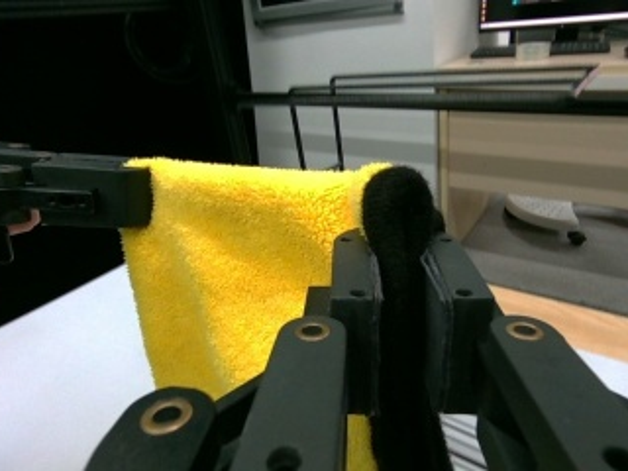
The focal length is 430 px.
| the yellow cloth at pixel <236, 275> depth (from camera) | 15.7 centimeters. |
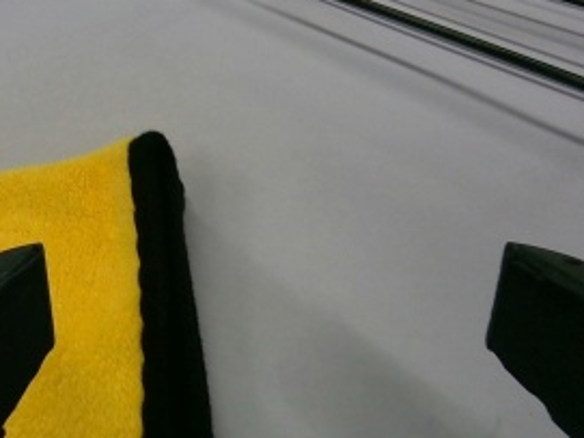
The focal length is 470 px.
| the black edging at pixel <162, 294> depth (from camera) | 14.6 centimeters. |
